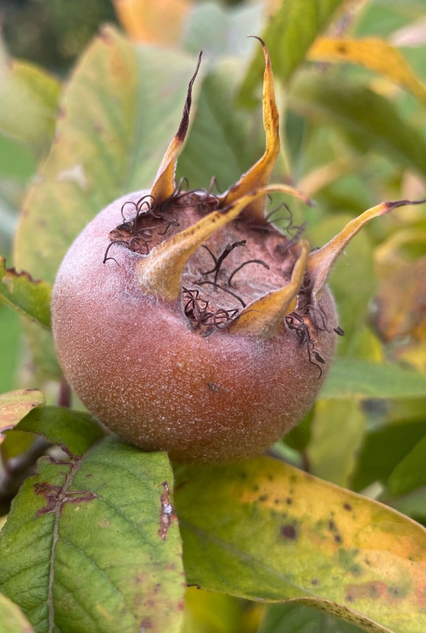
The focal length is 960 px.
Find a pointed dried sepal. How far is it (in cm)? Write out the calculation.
Position in the image: (270, 151)
Endpoints: (248, 214), (262, 40)
Size in pixels = √((262 − 248)² + (214 − 40)²) = 175 px
True size ≈ 2.6 cm
Depth = focal length × true size ÷ size in pixels = 960 × 2.6 ÷ 175 = 14.3 cm
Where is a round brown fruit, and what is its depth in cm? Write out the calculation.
Position in the image: (186, 338)
Endpoints: (62, 262), (308, 406)
Size in pixels = √((308 − 62)² + (406 − 262)²) = 285 px
True size ≈ 4.1 cm
Depth = focal length × true size ÷ size in pixels = 960 × 4.1 ÷ 285 = 13.8 cm
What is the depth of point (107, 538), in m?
0.134
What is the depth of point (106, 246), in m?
0.139
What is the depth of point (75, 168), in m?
0.198
